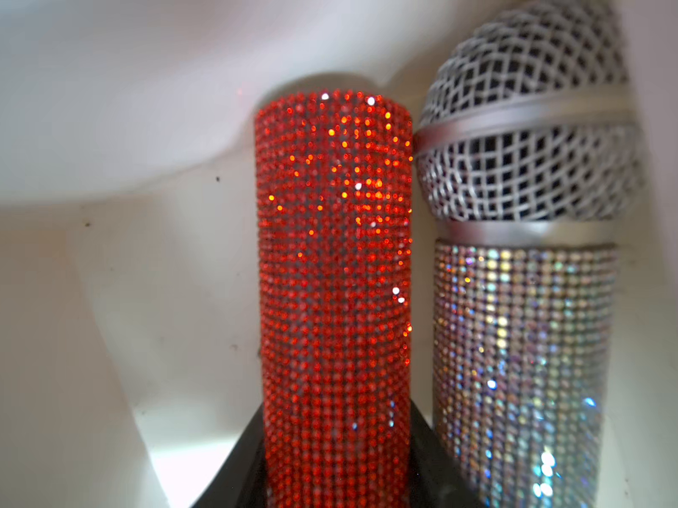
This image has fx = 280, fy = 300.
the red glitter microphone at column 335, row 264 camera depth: 60 mm
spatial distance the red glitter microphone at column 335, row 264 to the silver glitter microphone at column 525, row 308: 41 mm
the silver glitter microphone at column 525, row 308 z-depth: 59 mm
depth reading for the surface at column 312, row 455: 61 mm
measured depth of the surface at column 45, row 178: 64 mm
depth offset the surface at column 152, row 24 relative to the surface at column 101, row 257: -42 mm
